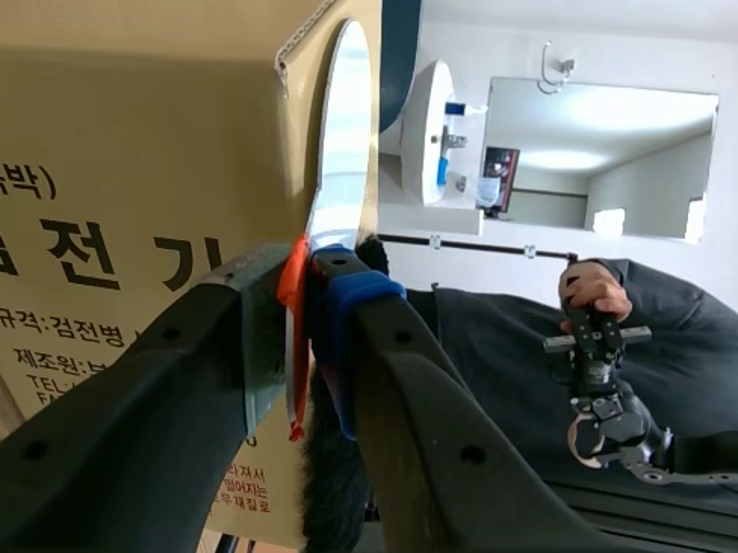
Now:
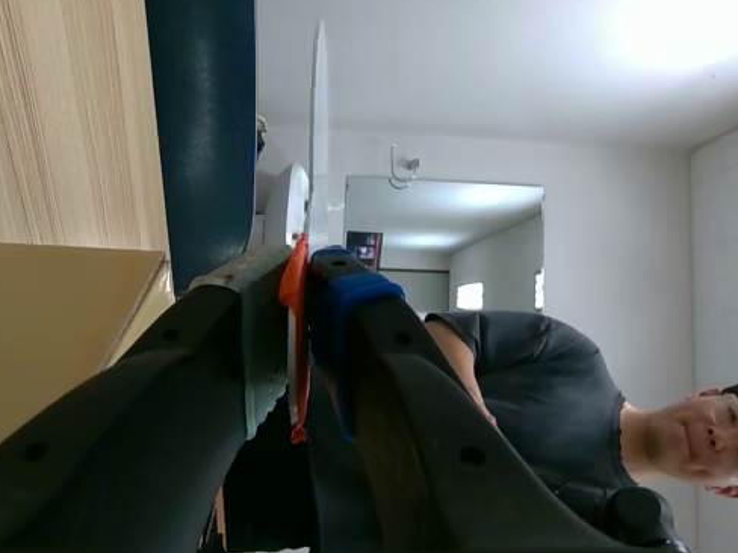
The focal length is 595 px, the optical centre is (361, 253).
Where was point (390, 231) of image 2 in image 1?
[529, 147]
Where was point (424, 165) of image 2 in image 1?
[579, 67]
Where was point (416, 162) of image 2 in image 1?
[571, 63]
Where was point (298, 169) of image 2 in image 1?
[442, 67]
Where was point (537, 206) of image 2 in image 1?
[708, 119]
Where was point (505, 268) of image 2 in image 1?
[655, 193]
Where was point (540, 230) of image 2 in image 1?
[707, 149]
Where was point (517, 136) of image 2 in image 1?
[694, 40]
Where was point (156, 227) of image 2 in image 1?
hidden
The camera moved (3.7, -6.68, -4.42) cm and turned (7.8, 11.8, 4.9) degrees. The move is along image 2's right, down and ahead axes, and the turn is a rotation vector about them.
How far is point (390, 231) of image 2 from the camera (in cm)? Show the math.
Same point in image 1: (529, 147)
Lens distortion: small
Corrected for the turn = (529, 147) rotated by (-7.8, -11.8, -4.9) degrees = (395, 223)
Shift in y = 223 - 231 = -8 px, too small to triangulate
Depth ≈ 313.7 cm
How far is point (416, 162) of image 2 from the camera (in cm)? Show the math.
Same point in image 1: (571, 63)
Lens distortion: small
Corrected for the turn = (571, 63) rotated by (-7.8, -11.8, -4.9) degrees = (424, 145)
Shift in y = 145 - 162 = -17 px
Pixels from centre = 145 - 253 = -108 px
Depth = (focal length × move down - pixels from centre × move ahead) / shift = (595 × (-6.68) - (-108) × (-4.42)) / (-17) = (-3974.6 - 477.36) / (-17) = -4451.96 / (-17) = 261.9 cm
